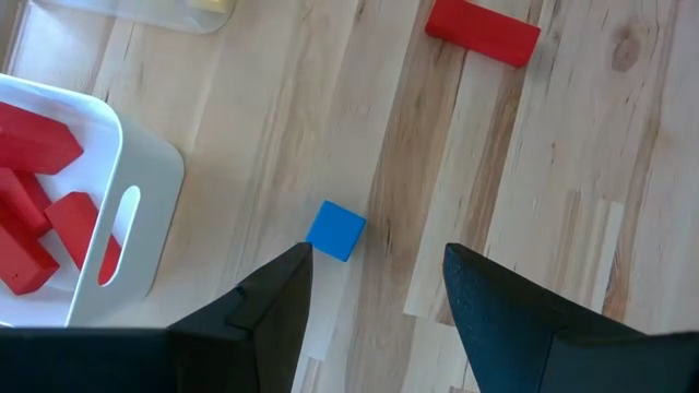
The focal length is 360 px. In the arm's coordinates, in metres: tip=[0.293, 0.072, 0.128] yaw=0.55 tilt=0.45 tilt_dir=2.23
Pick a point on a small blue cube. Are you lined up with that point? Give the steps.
Small blue cube: at (339, 224)
Going straight down, the gripper lands at: (378, 245)
Error right in the picture ≈ -0.025 m
Error up in the picture ≈ 0.014 m
Picture right, in the arm's axes = (cos(yaw), sin(yaw)) = (cos(0.55), sin(0.55)) = (0.853, 0.523)
Picture up, in the arm's axes = (-sin(yaw), cos(yaw)) = (-0.523, 0.853)
Move = error right · picture right + error up · picture up = -0.025 · (0.853, 0.523) + 0.014 · (-0.523, 0.853) = (-0.029, -0.001) m
Target = tip + move = (0.293, 0.072) + (-0.029, -0.001) = (0.264, 0.071) m
Distance to move = √((-0.029)² + (-0.001)²) = 0.029 m
Lined up (within 0.02 m)? 0.029 ≥ 0.02, so no
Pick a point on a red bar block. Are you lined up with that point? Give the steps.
Red bar block: at (464, 23)
Going straight down, the gripper lands at: (378, 245)
Error right in the picture ≈ 0.062 m
Error up in the picture ≈ 0.155 m
Picture right, in the arm's axes = (cos(yaw), sin(yaw)) = (cos(0.55), sin(0.55)) = (0.853, 0.523)
Picture up, in the arm's axes = (-sin(yaw), cos(yaw)) = (-0.523, 0.853)
Move = error right · picture right + error up · picture up = 0.062 · (0.853, 0.523) + 0.155 · (-0.523, 0.853) = (-0.028, 0.165) m
Target = tip + move = (0.293, 0.072) + (-0.028, 0.165) = (0.265, 0.237) m
Distance to move = √((-0.028)² + 0.165²) = 0.167 m
Lined up (within 0.02 m)? 0.167 ≥ 0.02, so no
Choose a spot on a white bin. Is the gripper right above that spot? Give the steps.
White bin: at (127, 170)
Going straight down, the gripper lands at: (378, 245)
Error right in the picture ≈ -0.135 m
Error up in the picture ≈ 0.043 m
Picture right, in the arm's axes = (cos(yaw), sin(yaw)) = (cos(0.55), sin(0.55)) = (0.853, 0.523)
Picture up, in the arm's axes = (-sin(yaw), cos(yaw)) = (-0.523, 0.853)
Move = error right · picture right + error up · picture up = -0.135 · (0.853, 0.523) + 0.043 · (-0.523, 0.853) = (-0.138, -0.034) m
Target = tip + move = (0.293, 0.072) + (-0.138, -0.034) = (0.155, 0.038) m
Distance to move = √((-0.138)² + (-0.034)²) = 0.142 m
Lined up (within 0.02 m)? 0.142 ≥ 0.02, so no
